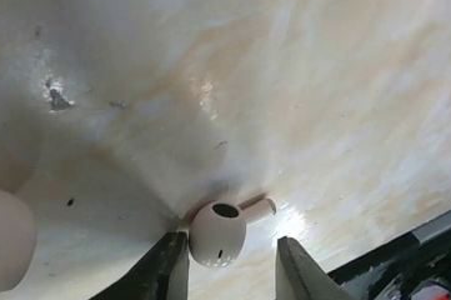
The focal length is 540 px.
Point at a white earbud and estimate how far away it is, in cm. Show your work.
Position in the image: (219, 236)
Endpoints: (204, 205), (245, 241)
Apparent size = sqrt((245 - 204)**2 + (241 - 205)**2) = 55 px
Physical size ~ 1.6 cm
Distance from the camera = focal length * physical size / apparent size = 540 * 1.6 / 55 = 15.7 cm
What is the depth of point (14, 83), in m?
0.08
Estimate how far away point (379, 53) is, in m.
0.13
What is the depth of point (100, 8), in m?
0.08
